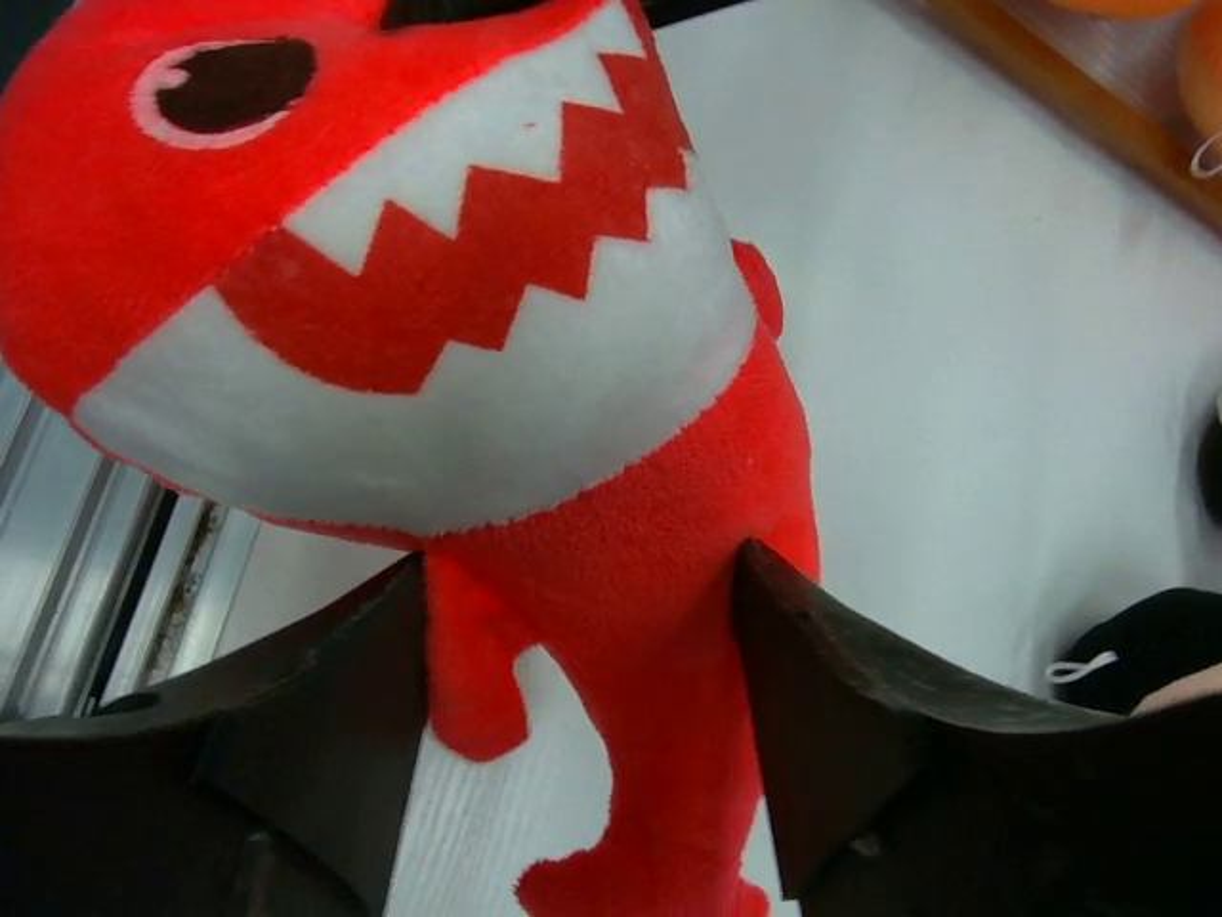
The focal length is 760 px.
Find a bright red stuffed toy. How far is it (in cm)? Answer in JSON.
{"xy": [379, 276], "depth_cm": 10.1}
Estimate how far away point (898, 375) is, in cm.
38.9
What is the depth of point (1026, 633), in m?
0.392
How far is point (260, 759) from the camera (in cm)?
7.4
